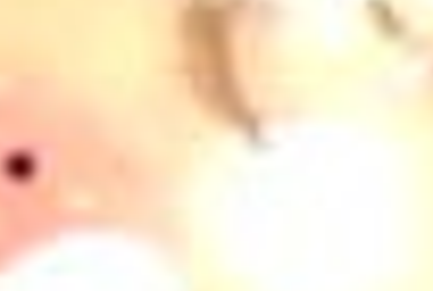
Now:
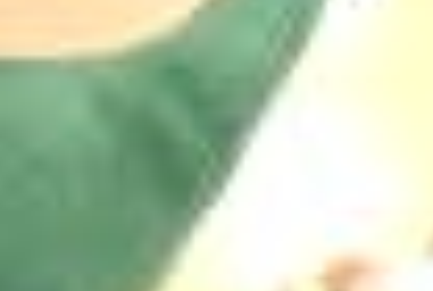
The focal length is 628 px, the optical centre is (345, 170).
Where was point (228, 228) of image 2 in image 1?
out of view
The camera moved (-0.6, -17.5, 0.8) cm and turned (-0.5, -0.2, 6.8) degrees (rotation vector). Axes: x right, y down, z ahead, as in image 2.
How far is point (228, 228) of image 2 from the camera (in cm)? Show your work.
Match in image 1: out of view, so can't triangulate
Depth ≈ 29.2 cm
